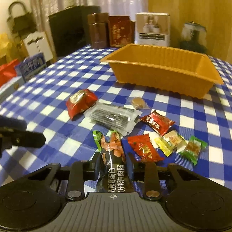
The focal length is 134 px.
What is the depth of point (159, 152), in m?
0.176
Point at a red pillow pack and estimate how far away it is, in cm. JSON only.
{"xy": [80, 103], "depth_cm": 24.1}
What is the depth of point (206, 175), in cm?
13.8
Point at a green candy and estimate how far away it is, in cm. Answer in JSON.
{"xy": [192, 148], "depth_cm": 15.9}
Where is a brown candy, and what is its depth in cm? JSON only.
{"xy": [138, 103], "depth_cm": 24.3}
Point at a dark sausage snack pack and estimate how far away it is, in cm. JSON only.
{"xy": [111, 160], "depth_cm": 12.6}
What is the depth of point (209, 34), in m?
0.420
